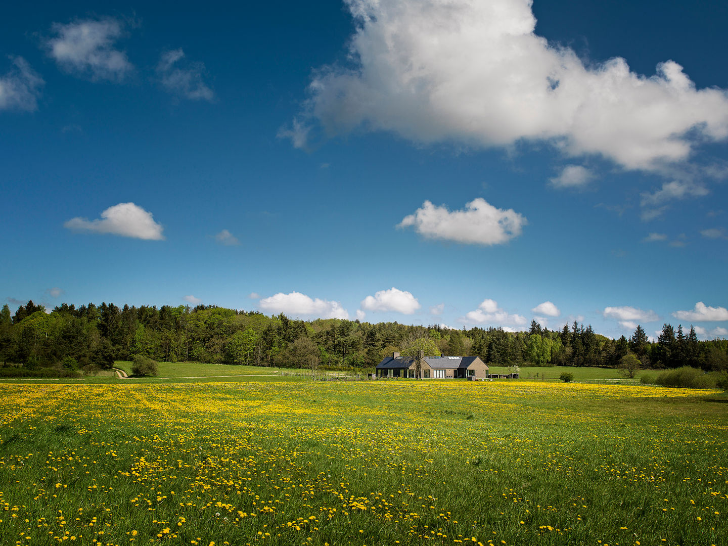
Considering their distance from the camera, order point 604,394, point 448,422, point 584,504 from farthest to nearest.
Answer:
1. point 604,394
2. point 448,422
3. point 584,504

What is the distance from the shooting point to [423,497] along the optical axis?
8430 millimetres

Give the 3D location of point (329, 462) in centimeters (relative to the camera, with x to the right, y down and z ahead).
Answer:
(-97, 540, 1084)

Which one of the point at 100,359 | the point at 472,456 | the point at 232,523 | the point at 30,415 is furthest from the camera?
the point at 100,359

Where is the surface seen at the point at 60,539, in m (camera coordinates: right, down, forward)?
(-4.52, 3.97, 5.67)

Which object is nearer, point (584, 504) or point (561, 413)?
point (584, 504)

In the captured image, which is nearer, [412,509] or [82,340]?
[412,509]

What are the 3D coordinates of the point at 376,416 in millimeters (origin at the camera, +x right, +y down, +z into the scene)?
(710, 8241, 21812)

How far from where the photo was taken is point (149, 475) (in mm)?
8773

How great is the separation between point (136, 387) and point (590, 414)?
37.8 meters

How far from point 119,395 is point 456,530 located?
27.3 meters

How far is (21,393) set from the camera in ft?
82.3

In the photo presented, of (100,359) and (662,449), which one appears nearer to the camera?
(662,449)

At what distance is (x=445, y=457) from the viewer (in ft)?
39.3

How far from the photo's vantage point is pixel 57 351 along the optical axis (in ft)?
236

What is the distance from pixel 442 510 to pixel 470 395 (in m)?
35.3

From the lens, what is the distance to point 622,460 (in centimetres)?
1236

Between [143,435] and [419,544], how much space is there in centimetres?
1052

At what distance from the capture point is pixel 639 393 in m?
48.2

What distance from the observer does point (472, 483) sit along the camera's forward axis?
375 inches

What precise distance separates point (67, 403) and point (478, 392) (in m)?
39.0

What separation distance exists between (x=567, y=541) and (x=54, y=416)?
18.3 meters

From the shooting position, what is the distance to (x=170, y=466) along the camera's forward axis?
953 centimetres
